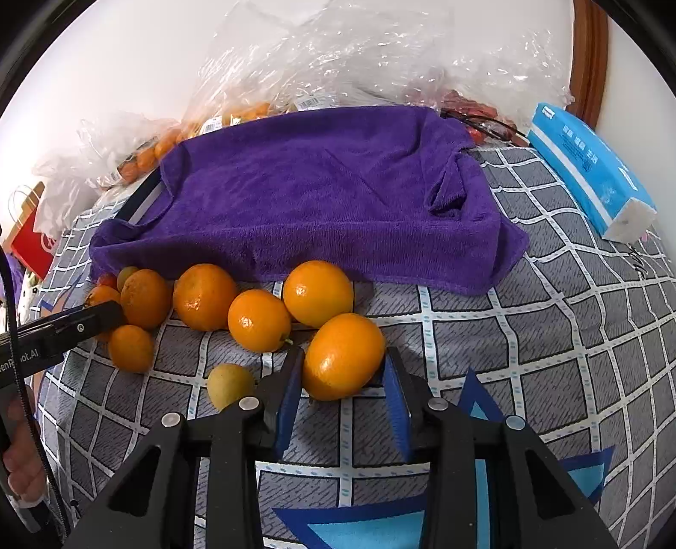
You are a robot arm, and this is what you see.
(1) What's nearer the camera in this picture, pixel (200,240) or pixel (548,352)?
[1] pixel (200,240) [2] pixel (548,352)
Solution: 2
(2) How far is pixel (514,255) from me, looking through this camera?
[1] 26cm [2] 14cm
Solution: 2
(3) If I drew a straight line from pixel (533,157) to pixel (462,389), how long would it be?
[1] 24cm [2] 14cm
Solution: 1
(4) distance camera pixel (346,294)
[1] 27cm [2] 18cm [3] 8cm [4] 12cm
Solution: 4
